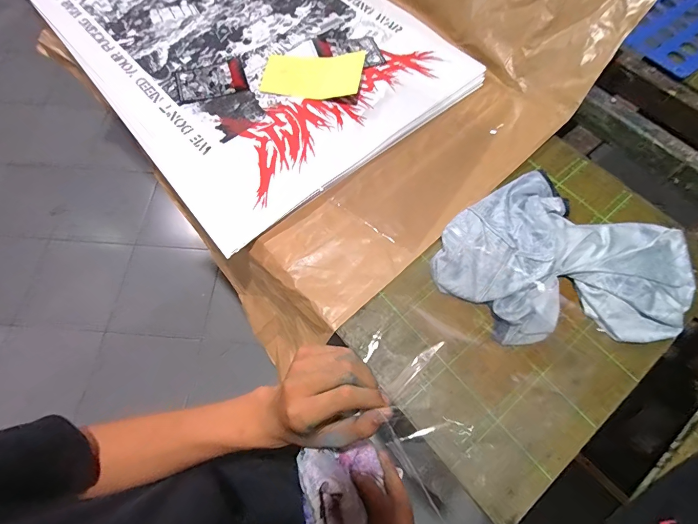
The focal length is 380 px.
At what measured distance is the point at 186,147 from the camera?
0.734 metres

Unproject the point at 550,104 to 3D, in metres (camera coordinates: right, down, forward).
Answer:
(0.404, -0.316, 0.753)

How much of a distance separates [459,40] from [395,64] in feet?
0.537

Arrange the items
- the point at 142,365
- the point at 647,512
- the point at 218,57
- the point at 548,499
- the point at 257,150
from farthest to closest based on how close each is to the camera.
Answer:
the point at 142,365
the point at 548,499
the point at 218,57
the point at 257,150
the point at 647,512

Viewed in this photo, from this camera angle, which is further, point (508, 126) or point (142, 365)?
point (142, 365)

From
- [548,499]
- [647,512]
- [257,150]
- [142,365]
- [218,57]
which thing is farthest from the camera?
[142,365]

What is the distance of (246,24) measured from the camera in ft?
2.795

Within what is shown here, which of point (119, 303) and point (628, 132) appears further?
point (119, 303)

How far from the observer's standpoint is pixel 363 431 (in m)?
0.307

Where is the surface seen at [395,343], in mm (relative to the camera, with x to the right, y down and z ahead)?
(72, 127, 584)

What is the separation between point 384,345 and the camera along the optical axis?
0.581 m

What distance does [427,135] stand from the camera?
0.745 meters

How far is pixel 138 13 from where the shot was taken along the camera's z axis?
868mm

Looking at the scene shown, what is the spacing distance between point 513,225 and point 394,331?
0.267 meters

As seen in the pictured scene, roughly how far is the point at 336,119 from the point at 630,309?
61.1 cm

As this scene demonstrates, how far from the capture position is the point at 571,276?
1.995 feet

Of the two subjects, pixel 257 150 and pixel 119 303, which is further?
pixel 119 303

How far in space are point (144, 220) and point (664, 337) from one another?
202.7 centimetres

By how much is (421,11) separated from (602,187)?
23.54 inches

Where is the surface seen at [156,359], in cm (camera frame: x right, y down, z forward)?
(-75.1, 38.0, 146.1)

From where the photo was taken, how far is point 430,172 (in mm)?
718

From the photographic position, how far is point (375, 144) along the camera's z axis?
28.82 inches

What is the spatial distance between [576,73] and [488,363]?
0.591 m
